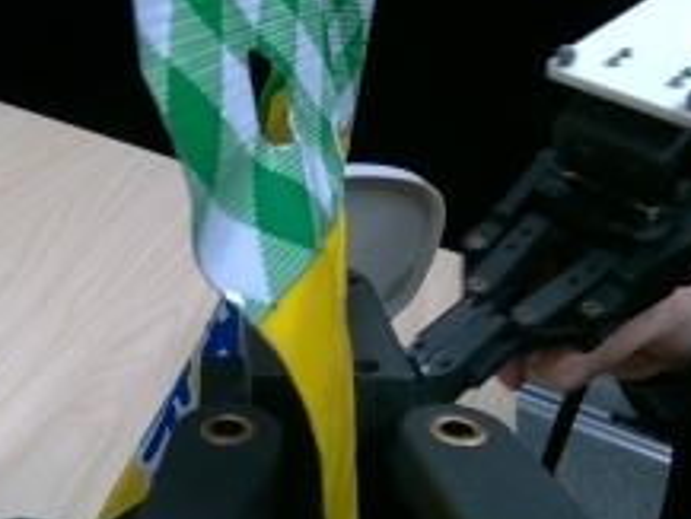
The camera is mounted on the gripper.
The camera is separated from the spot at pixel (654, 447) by sixty-one inches.
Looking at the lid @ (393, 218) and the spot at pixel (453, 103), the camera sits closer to the lid @ (393, 218).
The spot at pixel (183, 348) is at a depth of seventeen inches.
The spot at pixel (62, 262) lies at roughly eighteen inches from the camera.
